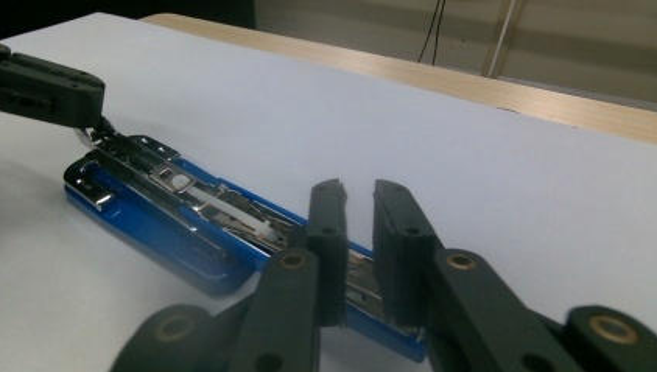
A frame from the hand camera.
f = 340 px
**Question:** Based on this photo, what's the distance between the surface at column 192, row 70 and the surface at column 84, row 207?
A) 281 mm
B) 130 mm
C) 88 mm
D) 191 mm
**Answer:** D

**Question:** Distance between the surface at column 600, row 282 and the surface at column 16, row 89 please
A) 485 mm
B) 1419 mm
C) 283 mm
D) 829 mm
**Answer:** C

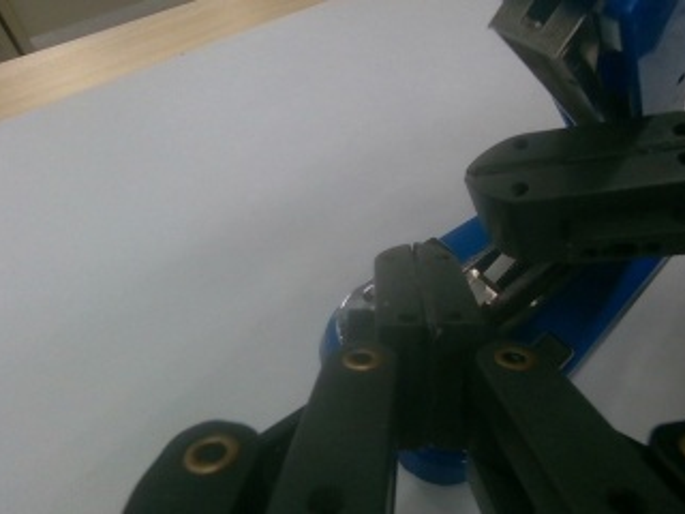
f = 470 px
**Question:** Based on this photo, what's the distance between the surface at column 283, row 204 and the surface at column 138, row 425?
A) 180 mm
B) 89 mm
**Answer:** B

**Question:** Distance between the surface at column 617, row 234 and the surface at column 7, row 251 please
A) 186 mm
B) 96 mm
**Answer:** A

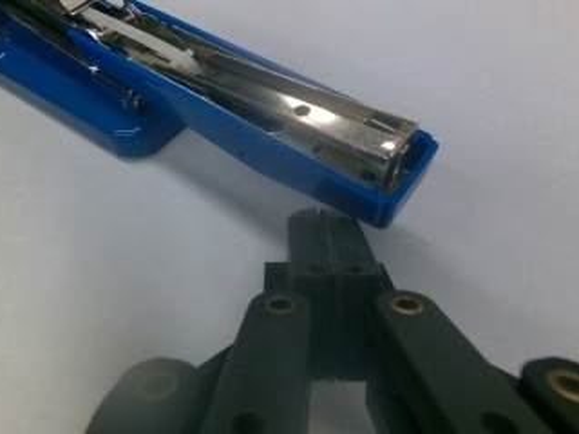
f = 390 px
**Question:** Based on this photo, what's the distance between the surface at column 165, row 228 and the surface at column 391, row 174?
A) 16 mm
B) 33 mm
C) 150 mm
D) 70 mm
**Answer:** D

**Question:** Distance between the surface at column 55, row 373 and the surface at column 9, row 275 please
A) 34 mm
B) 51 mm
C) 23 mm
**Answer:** A

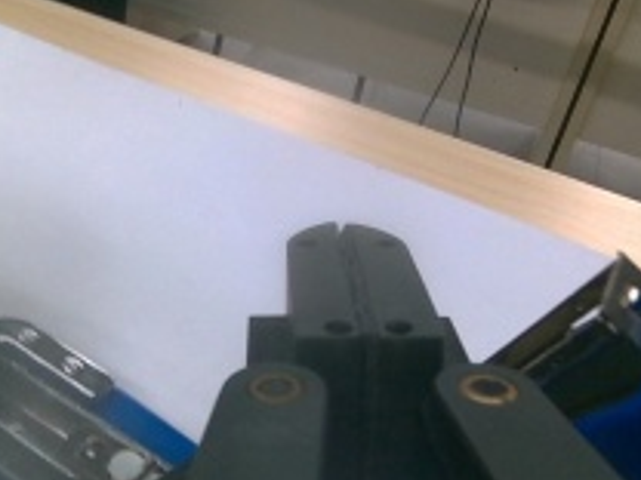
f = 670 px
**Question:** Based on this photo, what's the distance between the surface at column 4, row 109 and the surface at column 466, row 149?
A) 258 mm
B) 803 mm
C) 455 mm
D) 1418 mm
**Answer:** A

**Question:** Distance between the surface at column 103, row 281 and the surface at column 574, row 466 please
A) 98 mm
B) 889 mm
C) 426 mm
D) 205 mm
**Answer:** D

